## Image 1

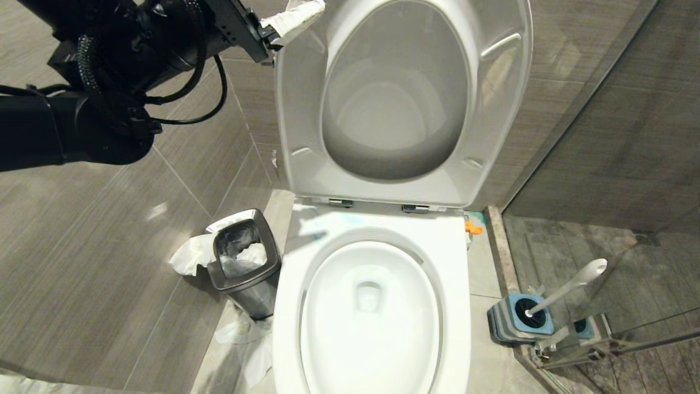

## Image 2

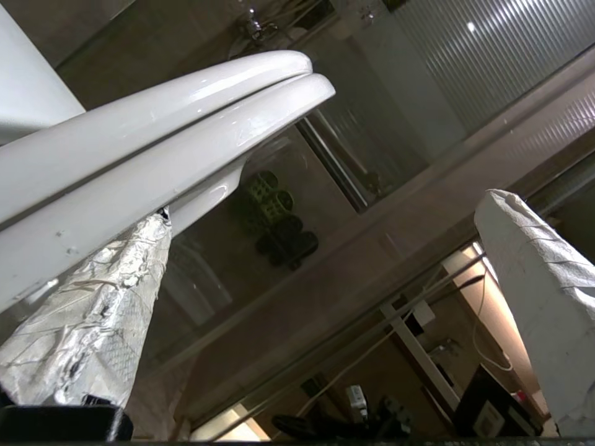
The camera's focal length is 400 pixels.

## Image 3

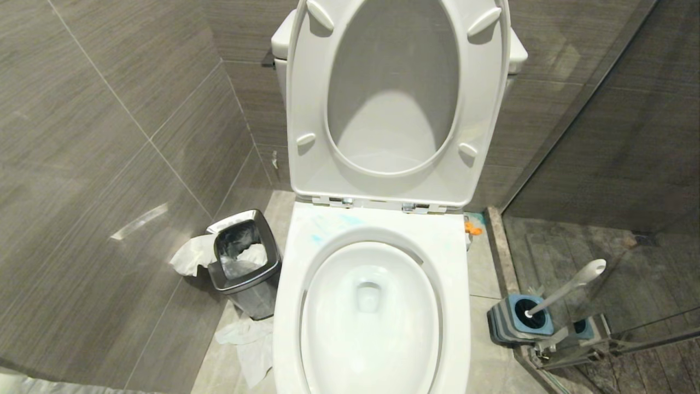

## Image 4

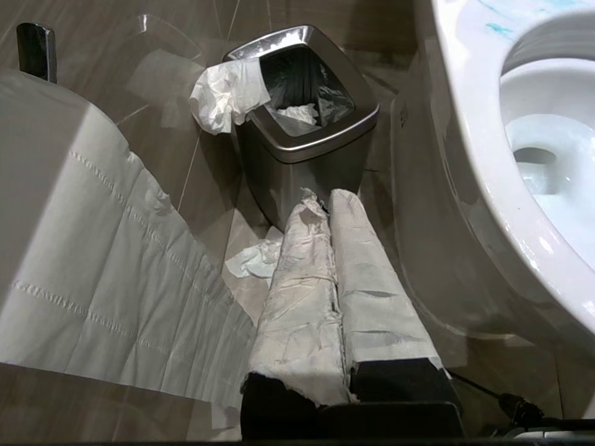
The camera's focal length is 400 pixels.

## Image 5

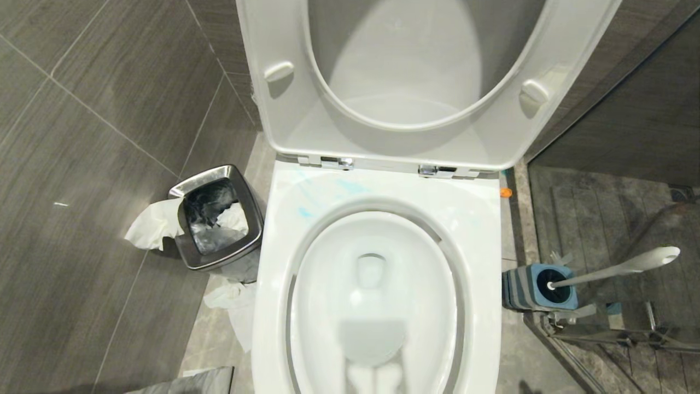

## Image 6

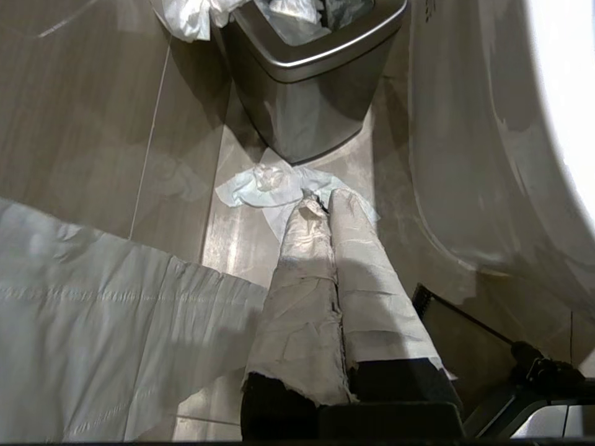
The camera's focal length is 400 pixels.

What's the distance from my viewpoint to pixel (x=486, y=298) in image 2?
Close to 1.59 m.
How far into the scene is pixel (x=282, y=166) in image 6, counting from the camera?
The depth is 0.67 m.
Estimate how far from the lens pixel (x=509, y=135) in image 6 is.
The depth is 0.32 m.
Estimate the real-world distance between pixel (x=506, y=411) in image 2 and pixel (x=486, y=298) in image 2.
I get 0.64 m.
